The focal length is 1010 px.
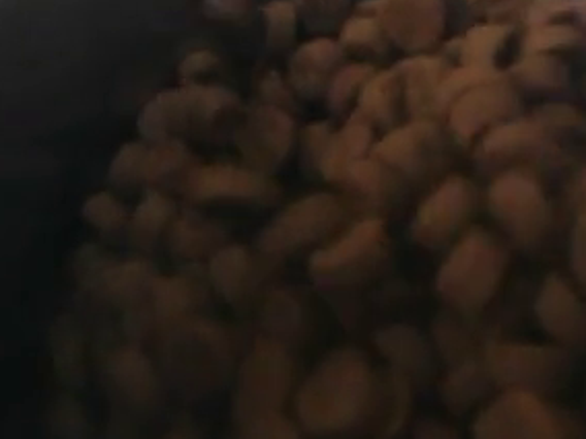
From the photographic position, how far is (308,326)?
92mm

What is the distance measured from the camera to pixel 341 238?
10.0 centimetres

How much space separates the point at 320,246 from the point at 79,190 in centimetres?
3.5

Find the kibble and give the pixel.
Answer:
(483, 248)

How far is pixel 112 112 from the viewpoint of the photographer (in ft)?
0.396

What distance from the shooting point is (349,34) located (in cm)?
11.7

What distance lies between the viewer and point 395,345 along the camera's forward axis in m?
0.090

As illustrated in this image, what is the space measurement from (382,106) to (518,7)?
20 mm

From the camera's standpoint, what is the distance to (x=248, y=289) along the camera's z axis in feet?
0.323

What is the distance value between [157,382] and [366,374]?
0.017m

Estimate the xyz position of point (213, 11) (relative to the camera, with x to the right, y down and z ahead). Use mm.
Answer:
(-10, -25, 120)

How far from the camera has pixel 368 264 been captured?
95 mm

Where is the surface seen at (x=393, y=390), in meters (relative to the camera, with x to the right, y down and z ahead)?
(0.008, 0.013, 0.083)

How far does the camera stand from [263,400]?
83mm
